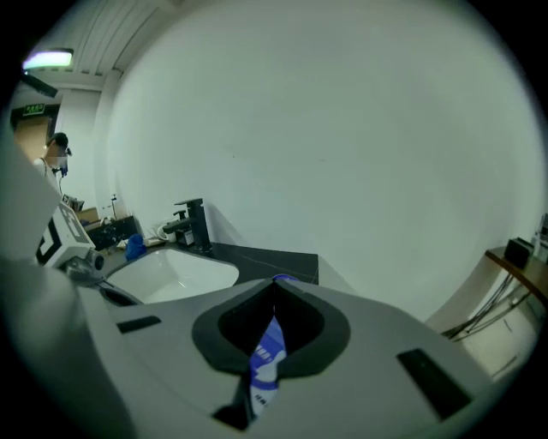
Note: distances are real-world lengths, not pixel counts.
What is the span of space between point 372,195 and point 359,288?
12.02 inches

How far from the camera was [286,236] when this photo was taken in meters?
0.383

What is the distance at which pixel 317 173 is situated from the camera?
313 mm

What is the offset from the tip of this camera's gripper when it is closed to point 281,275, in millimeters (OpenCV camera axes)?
(24, 83, 183)

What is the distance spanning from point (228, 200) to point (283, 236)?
213mm

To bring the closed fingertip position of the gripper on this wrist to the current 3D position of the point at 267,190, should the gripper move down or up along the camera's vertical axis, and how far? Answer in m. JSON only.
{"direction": "up", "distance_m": 0.130}

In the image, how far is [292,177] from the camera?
334 millimetres

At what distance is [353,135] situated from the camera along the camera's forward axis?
0.856 ft

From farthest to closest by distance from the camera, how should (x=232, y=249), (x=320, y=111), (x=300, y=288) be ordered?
(x=232, y=249) > (x=320, y=111) > (x=300, y=288)

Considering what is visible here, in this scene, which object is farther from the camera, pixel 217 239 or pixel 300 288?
pixel 217 239

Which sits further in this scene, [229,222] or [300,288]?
[229,222]

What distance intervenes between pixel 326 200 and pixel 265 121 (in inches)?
10.81

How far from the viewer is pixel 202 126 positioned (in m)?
0.361

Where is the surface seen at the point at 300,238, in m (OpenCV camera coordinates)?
(0.077, 0.062, 0.373)

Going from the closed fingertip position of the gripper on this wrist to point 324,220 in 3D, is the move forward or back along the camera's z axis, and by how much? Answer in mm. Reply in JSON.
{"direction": "forward", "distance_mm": 233}

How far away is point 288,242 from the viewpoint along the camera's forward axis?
1.271 ft

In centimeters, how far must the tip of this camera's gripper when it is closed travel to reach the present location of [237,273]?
25.4

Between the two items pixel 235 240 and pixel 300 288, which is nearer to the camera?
pixel 300 288

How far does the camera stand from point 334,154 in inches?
11.35

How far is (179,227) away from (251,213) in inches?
8.70

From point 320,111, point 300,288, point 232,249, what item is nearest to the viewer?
point 300,288

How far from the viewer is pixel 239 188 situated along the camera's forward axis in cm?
38.5

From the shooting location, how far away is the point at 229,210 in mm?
416

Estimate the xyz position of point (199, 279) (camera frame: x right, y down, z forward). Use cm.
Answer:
(-25.9, 21.5, 38.7)

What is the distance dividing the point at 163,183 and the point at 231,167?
1.286ft

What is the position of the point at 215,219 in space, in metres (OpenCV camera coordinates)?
(-0.212, 0.008, 0.444)

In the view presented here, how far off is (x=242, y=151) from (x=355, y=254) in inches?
17.67
